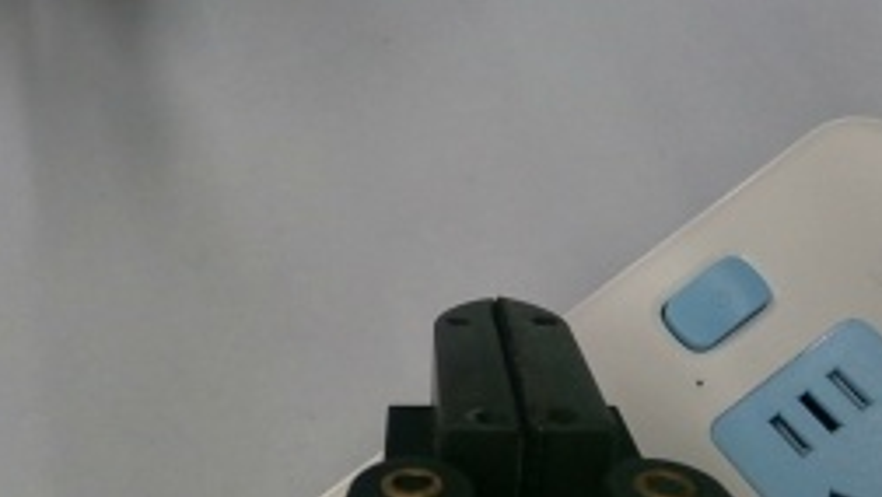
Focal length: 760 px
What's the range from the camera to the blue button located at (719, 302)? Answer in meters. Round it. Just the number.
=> 0.14
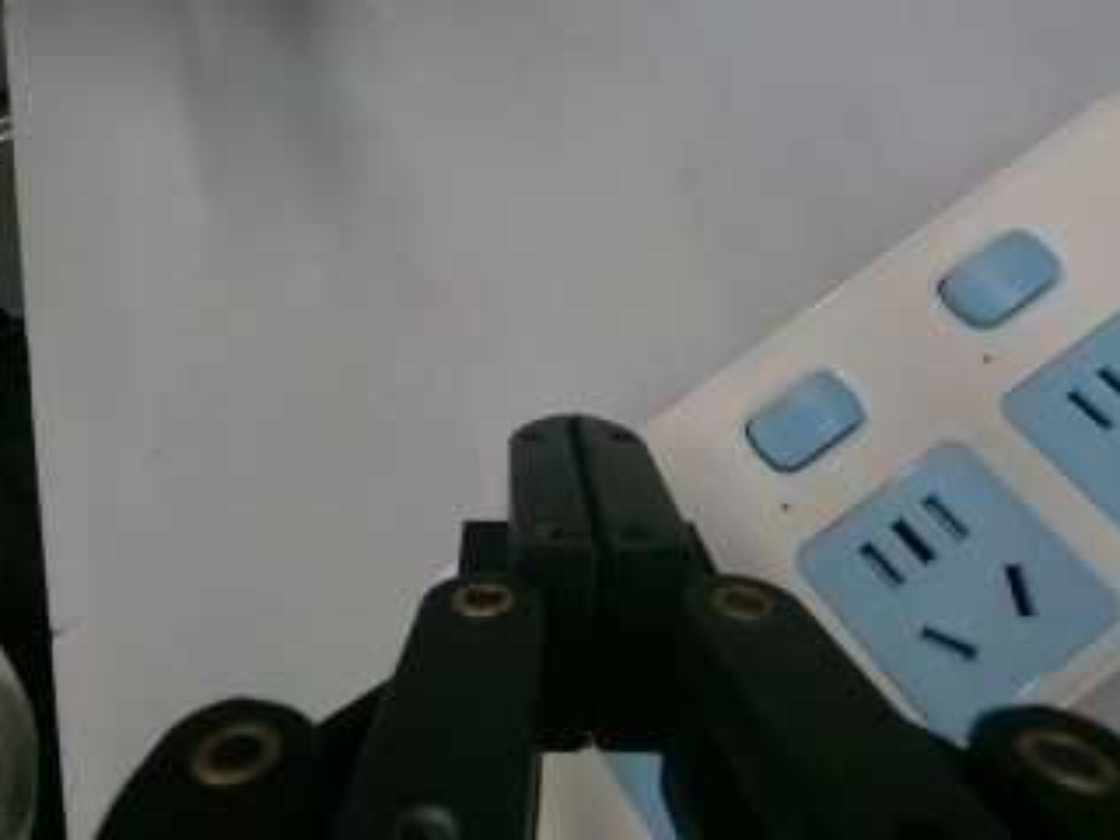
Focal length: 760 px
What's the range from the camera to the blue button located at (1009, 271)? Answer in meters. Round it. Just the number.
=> 0.13
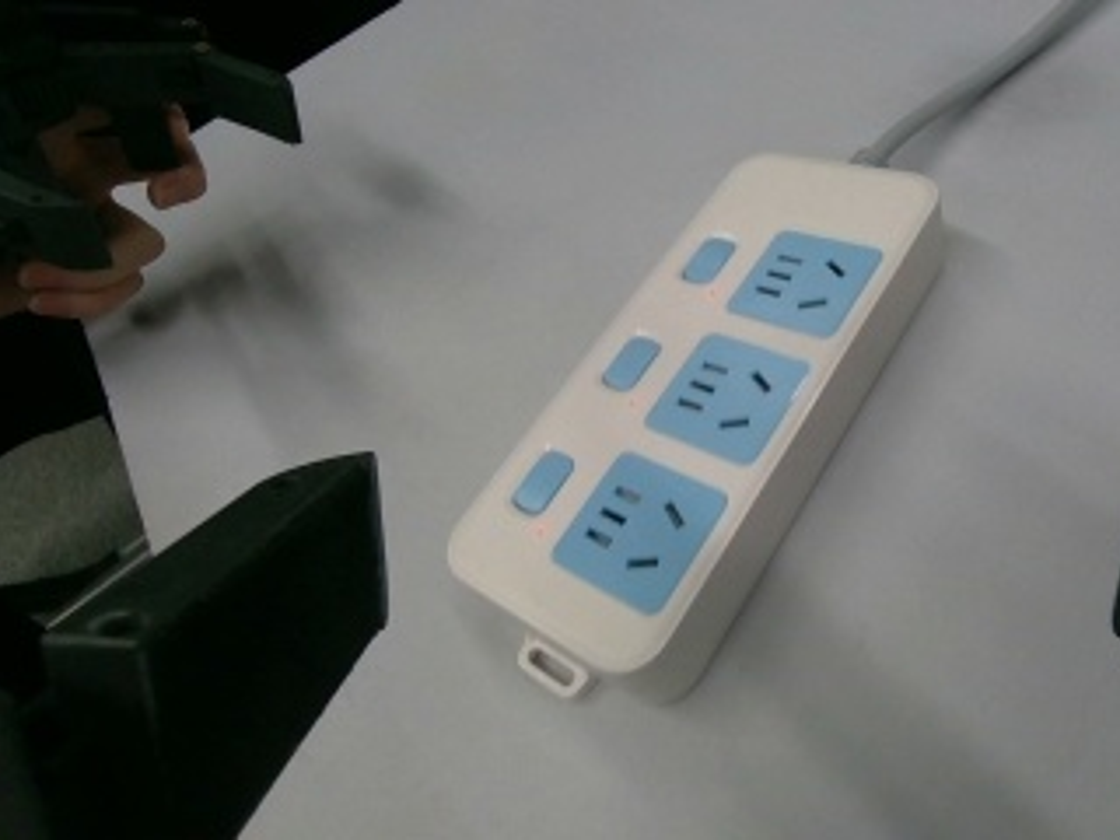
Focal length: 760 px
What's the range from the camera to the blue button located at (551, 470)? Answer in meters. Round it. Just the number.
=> 0.20
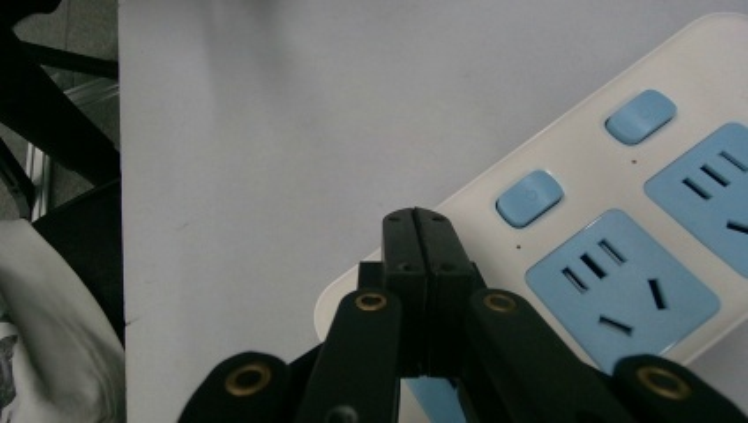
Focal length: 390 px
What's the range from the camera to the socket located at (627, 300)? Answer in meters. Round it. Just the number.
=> 0.10
